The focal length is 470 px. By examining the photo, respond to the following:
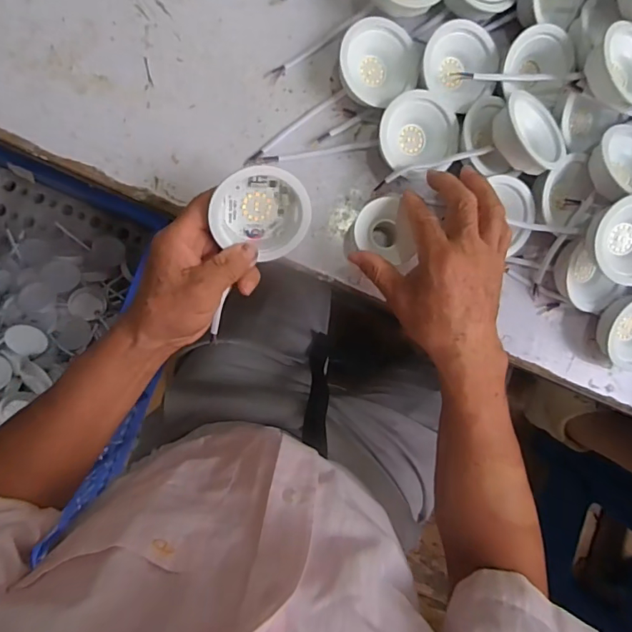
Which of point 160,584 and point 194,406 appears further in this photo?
point 194,406

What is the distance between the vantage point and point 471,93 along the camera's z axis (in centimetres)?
41.6

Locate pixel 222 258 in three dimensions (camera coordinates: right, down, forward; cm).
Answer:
(-6.7, -4.1, 33.5)

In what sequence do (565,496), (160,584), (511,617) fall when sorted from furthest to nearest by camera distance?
(565,496) → (511,617) → (160,584)

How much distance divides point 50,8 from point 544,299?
1.700ft

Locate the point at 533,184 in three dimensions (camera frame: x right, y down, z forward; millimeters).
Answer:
(188, -114, 401)

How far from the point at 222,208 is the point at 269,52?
0.18 metres

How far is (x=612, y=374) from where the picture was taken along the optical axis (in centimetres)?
44.3

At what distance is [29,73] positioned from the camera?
0.41 metres

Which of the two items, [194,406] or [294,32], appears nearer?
[294,32]

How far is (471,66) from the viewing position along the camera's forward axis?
41.2 cm

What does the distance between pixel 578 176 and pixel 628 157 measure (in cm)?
4.0

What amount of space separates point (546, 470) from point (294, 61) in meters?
0.99

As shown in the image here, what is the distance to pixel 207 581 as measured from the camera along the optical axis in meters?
0.26

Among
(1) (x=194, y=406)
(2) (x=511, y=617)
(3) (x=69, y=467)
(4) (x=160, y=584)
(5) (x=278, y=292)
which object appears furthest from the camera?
(5) (x=278, y=292)

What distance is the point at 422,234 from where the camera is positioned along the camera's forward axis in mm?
348

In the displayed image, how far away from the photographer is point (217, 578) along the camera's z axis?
26.2cm

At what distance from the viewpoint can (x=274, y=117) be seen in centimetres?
42.4

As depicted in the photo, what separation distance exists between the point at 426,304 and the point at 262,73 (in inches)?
10.22

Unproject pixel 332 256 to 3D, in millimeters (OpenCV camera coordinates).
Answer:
(15, -55, 432)

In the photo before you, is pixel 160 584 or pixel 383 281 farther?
pixel 383 281

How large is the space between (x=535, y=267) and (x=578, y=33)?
0.650ft

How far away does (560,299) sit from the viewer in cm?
42.4
